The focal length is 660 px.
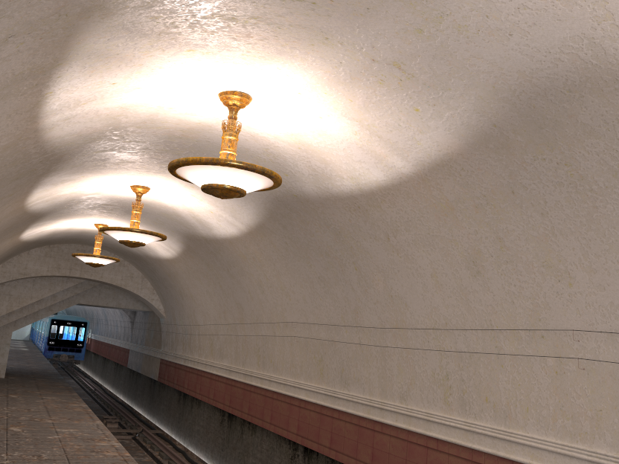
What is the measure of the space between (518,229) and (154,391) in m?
17.6

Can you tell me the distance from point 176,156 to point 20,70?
4202 millimetres

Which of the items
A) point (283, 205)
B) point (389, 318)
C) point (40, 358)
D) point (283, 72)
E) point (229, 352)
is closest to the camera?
point (283, 72)

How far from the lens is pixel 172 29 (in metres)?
4.45

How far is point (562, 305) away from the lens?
5473 mm

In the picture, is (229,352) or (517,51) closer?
(517,51)

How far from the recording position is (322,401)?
9859 mm

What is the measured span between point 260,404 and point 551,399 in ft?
24.1

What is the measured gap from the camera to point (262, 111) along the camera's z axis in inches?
248

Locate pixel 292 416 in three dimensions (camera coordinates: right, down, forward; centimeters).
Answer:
(-27, 301, 1080)

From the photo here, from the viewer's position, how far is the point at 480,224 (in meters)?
5.93

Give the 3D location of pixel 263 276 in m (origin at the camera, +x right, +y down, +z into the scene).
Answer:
(-0.80, 0.76, 11.41)

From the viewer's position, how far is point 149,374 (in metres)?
21.7

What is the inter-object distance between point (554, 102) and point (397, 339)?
14.0 ft

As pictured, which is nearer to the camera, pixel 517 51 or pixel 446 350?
pixel 517 51

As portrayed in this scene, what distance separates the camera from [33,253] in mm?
18539

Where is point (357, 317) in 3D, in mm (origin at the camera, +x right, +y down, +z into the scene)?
(645, 1151, 8840)

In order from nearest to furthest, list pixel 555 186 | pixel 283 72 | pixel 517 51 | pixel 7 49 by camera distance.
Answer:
1. pixel 7 49
2. pixel 517 51
3. pixel 555 186
4. pixel 283 72

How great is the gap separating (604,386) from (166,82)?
4.36 m

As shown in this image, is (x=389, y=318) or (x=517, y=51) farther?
(x=389, y=318)

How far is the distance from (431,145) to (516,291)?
1562mm

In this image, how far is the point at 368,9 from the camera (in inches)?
165

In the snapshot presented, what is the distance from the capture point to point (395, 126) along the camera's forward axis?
5672 millimetres
